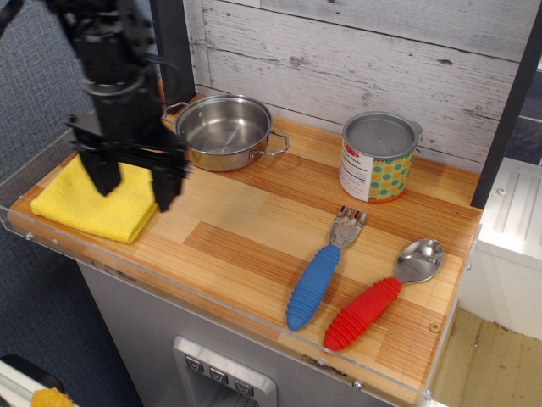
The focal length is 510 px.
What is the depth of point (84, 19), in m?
0.347
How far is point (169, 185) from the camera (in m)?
0.391
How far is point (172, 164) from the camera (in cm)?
38.6
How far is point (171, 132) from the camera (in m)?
0.385
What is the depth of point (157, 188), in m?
0.395
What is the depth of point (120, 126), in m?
0.367
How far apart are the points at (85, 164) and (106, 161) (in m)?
0.020
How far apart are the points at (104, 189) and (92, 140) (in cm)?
4.5
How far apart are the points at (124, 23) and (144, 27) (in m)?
0.034
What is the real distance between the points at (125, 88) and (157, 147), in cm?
4.9
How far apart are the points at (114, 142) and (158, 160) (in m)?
0.034
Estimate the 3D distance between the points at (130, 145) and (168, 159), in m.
0.029
